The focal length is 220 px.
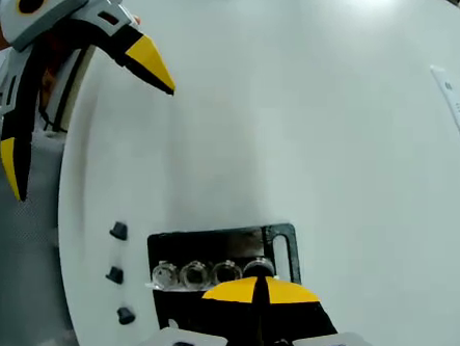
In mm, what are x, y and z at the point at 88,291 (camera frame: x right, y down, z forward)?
(-170, 135, 192)

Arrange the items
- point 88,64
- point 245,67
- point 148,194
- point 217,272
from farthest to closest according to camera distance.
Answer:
point 88,64 > point 245,67 > point 148,194 > point 217,272

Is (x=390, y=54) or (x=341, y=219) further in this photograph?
(x=390, y=54)

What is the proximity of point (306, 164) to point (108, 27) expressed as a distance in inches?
8.39

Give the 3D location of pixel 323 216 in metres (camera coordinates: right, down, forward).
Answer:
(0.086, 0.041, 0.188)

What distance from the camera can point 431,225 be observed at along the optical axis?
0.165 meters

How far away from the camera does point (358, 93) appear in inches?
8.62

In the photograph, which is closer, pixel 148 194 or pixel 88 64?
pixel 148 194

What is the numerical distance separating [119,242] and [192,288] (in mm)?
112

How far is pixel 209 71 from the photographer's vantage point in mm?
248

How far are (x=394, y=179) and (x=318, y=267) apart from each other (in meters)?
0.123

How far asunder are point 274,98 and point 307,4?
8.82 inches

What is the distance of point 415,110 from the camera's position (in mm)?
204

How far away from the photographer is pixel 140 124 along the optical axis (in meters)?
0.238

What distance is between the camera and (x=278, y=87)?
0.756 feet

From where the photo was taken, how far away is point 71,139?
9.85 inches

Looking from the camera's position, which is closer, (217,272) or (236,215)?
(217,272)

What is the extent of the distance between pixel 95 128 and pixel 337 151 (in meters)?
0.294

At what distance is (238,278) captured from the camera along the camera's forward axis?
0.440 feet

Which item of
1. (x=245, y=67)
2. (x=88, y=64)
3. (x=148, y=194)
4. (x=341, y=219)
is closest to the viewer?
(x=341, y=219)

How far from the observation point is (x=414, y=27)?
0.251 meters

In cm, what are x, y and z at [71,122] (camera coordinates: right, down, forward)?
(-23.6, -7.4, 26.0)

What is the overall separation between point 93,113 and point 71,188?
104 mm
